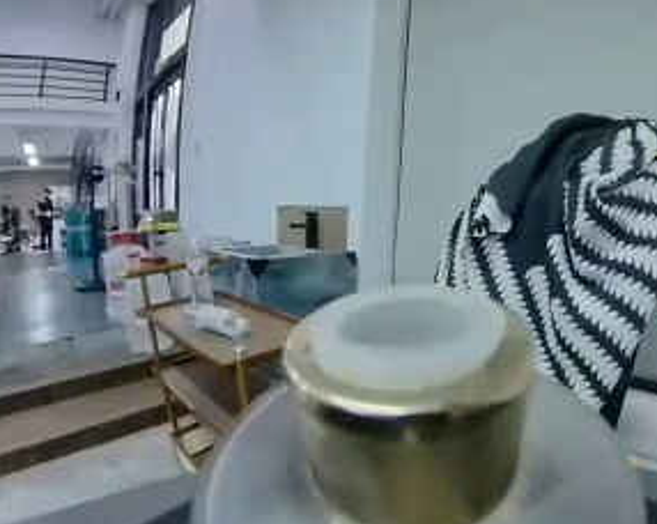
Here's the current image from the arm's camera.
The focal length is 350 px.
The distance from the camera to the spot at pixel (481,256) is 0.687 m.
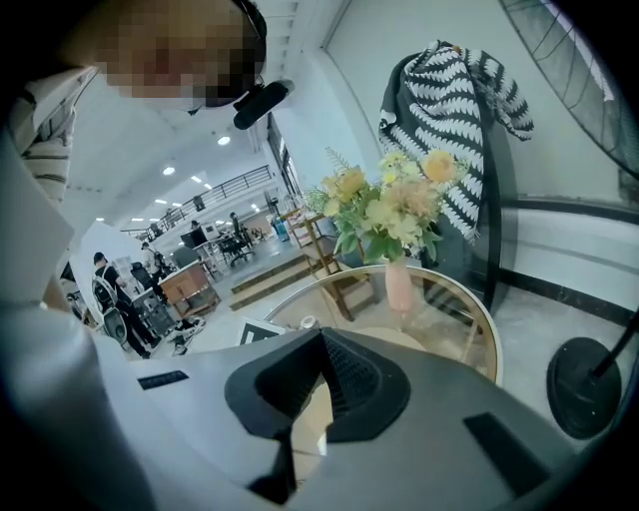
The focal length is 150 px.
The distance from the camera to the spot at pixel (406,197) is 0.161 m.
